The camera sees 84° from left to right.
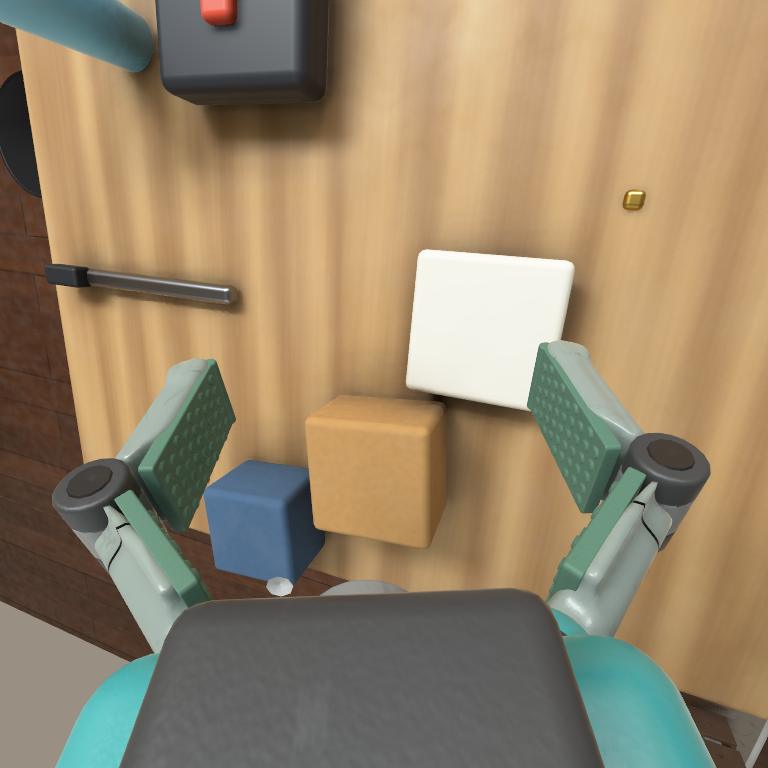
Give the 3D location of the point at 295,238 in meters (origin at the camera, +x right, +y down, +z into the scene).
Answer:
(-0.060, -0.099, 0.292)

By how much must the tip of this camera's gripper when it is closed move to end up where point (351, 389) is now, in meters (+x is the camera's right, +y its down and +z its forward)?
(-0.022, 0.005, 0.172)

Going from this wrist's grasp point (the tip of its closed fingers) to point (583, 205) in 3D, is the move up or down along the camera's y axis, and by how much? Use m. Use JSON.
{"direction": "up", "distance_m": 0.095}

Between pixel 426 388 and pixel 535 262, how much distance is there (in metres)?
0.093

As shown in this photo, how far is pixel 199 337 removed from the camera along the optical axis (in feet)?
1.121

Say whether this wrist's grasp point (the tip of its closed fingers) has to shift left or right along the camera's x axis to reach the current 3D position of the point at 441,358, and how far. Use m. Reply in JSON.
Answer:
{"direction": "right", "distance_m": 0.036}

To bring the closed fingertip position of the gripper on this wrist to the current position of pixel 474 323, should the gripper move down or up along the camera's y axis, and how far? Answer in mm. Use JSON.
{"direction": "up", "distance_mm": 33}

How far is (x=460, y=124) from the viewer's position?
240mm

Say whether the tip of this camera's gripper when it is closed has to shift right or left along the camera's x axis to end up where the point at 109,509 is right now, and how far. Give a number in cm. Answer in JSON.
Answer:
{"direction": "left", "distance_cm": 5.4}

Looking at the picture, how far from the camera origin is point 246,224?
0.987 ft

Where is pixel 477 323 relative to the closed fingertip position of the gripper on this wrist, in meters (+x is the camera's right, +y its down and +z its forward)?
(0.054, -0.033, 0.106)

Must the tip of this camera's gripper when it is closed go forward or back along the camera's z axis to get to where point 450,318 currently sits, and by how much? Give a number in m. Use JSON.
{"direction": "forward", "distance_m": 0.110}

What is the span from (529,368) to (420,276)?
8.1 cm

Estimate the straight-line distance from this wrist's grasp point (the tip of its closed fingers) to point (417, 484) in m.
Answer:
0.128

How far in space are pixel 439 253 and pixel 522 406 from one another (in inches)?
3.90

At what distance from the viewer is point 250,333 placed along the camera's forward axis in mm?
324

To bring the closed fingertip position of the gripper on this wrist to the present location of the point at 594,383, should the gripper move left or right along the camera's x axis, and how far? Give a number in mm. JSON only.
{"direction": "right", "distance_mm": 56}

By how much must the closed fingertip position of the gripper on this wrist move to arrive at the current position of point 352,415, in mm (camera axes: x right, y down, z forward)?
(-18, 20, 128)

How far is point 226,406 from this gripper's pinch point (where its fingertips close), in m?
0.049

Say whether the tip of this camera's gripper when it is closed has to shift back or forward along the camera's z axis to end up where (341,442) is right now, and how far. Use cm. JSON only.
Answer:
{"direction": "forward", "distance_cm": 12.1}
